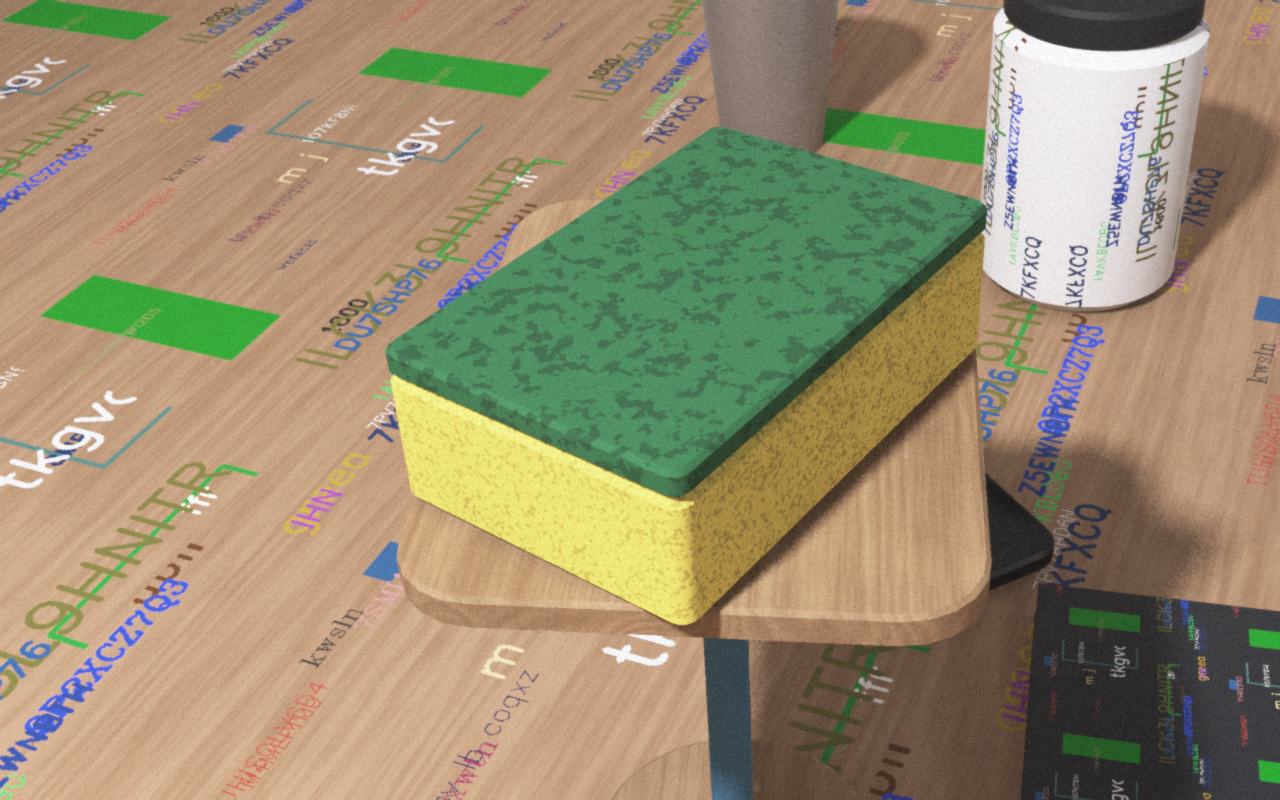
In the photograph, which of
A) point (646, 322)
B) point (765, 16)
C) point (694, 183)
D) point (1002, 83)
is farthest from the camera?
point (765, 16)

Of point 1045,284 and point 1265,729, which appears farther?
point 1045,284

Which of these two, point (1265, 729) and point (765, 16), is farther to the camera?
point (765, 16)

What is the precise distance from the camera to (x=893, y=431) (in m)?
0.332

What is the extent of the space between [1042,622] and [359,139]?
1.544 ft

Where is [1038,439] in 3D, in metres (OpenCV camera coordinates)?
(0.147, 0.015, 0.596)

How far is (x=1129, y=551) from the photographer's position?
0.544m

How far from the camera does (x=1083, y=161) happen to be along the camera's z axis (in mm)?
617

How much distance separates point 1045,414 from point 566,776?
241 mm

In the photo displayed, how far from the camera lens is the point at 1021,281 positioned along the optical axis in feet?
2.166

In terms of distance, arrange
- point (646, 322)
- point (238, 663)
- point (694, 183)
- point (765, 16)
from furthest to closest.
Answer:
point (765, 16), point (238, 663), point (694, 183), point (646, 322)

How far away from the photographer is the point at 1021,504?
56.7 centimetres

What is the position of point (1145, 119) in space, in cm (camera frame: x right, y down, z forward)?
(18.9, -10.5, 60.6)

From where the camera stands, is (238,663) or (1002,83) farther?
(1002,83)

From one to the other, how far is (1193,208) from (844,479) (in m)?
0.464

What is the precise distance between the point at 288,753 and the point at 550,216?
0.194 metres

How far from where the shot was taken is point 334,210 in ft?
2.529

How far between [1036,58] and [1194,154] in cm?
19.5

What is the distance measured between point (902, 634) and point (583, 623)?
0.058 metres

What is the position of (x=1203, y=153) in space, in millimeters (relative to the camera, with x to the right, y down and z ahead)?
(266, -116, 764)

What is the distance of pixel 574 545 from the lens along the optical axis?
0.294 m

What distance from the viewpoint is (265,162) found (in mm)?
816

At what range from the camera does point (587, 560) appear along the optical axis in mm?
294
